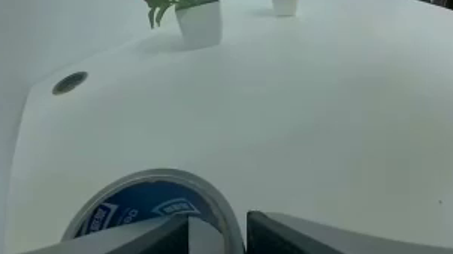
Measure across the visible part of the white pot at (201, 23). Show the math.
Physical size ≈ 6.2 cm
Edge pixels: (181, 30), (221, 20)
Size in pixels = sqrt((221 - 181)^2 + (30 - 20)^2) = 41 px
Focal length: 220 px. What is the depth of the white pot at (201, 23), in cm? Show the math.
Depth = focal length * physical size / size in pixels = 220 * 6.2 / 41 = 33.3 cm
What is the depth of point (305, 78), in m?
0.240
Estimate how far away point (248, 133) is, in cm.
19.4
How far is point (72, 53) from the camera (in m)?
0.411
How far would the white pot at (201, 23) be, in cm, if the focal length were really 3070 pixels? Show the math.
Depth = focal length * physical size / size in pixels = 3070 * 6.2 / 41 = 464.2 cm
